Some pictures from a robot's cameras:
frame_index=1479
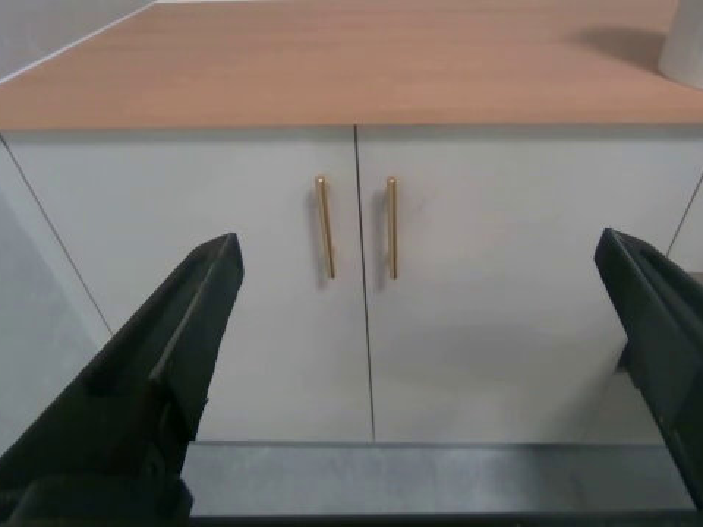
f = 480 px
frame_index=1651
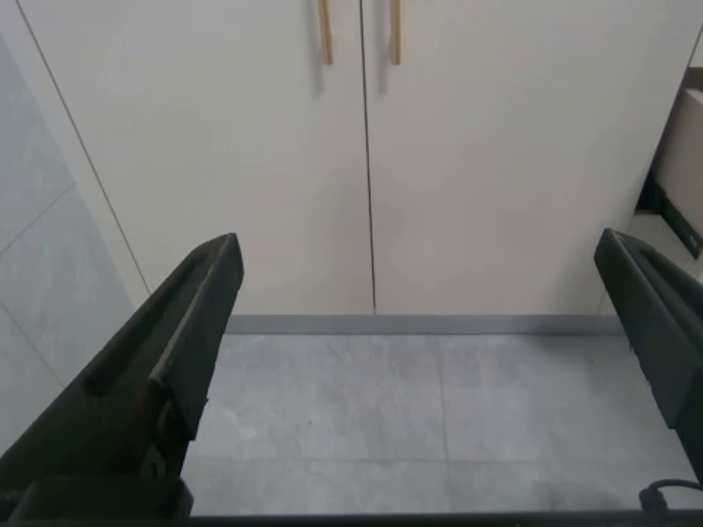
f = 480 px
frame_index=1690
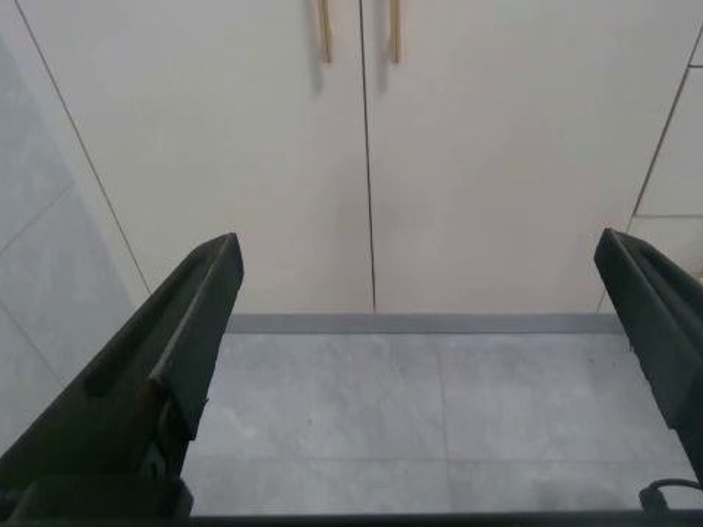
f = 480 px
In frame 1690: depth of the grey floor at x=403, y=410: 35.1 inches
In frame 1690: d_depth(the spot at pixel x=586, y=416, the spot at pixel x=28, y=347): 7.3 inches
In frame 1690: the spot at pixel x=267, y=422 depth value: 35.1 inches
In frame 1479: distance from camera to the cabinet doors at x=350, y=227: 24.7 inches
